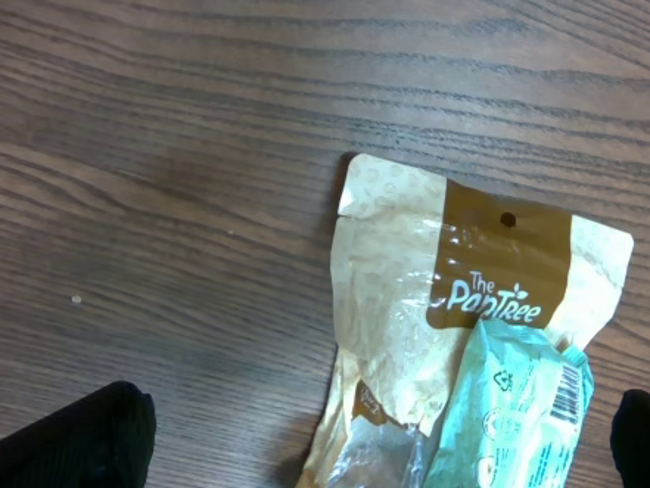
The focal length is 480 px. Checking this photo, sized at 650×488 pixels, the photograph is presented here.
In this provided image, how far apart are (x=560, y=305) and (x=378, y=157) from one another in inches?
4.33

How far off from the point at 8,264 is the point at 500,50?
240 mm

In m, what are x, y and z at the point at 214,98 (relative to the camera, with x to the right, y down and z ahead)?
(-0.047, -0.063, 0.212)

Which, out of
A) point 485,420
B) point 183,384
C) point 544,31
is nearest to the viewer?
point 485,420

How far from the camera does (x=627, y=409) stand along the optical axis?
0.085 metres

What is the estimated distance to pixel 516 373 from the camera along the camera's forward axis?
191 mm

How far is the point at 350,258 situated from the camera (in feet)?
0.655

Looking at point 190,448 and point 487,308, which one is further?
point 190,448

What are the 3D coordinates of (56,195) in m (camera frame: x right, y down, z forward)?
(-0.115, -0.021, 0.220)

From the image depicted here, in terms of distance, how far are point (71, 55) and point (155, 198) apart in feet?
0.216

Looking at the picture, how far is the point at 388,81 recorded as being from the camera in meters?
0.212

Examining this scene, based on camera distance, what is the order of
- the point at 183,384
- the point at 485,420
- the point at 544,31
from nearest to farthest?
the point at 485,420 < the point at 544,31 < the point at 183,384

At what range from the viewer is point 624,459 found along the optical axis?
0.086 meters

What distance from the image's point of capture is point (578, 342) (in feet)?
0.742

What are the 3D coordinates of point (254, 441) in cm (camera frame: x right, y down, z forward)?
(-3.5, 10.1, 24.9)

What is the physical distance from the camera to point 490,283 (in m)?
0.199

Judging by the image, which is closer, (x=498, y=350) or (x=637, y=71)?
(x=498, y=350)

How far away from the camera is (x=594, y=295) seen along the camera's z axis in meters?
0.218

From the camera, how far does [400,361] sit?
19.6 cm

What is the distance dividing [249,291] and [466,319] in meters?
0.101

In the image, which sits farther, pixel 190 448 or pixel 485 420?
pixel 190 448

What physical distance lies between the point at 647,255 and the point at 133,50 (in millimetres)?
264

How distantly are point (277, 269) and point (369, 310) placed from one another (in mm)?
53
